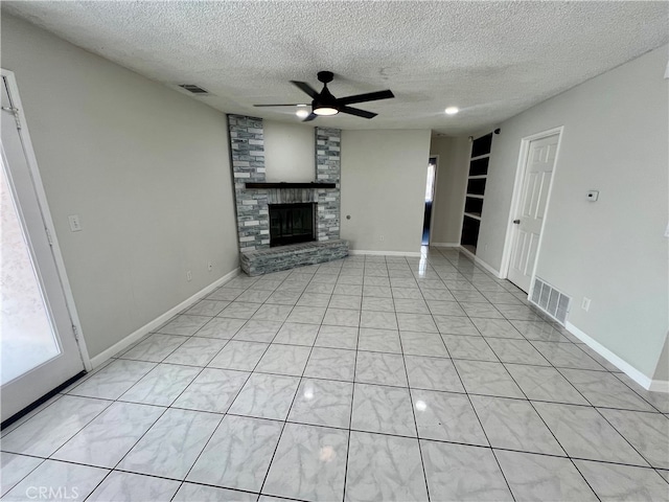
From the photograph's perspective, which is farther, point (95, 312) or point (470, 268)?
point (470, 268)

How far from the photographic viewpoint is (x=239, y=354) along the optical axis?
223 centimetres

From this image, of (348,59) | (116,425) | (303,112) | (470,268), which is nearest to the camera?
(116,425)

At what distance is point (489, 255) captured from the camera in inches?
173

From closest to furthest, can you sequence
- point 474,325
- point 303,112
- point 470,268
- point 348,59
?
point 348,59
point 474,325
point 303,112
point 470,268

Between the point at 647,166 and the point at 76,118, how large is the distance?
4.06 metres

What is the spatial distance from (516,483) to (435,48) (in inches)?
104

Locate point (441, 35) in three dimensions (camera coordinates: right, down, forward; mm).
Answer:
(691, -1392, 1721)

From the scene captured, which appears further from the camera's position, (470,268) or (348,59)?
(470,268)

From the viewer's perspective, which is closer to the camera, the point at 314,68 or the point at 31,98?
the point at 31,98

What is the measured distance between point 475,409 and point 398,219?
3.85 meters

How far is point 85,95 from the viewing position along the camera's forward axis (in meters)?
1.93

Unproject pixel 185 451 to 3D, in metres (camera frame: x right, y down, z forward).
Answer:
(-0.80, 1.08, 1.43)

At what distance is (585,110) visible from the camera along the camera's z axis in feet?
8.11

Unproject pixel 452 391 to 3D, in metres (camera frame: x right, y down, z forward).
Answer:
(0.82, 0.98, 1.85)

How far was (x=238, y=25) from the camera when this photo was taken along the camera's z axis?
1.65m

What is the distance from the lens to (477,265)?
474cm

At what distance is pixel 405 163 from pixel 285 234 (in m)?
2.54

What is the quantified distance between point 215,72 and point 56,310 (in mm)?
2203

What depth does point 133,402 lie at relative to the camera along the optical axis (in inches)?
68.8

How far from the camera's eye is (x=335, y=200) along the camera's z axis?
5020 millimetres

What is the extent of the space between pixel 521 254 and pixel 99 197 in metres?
4.63

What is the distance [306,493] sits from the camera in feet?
4.07
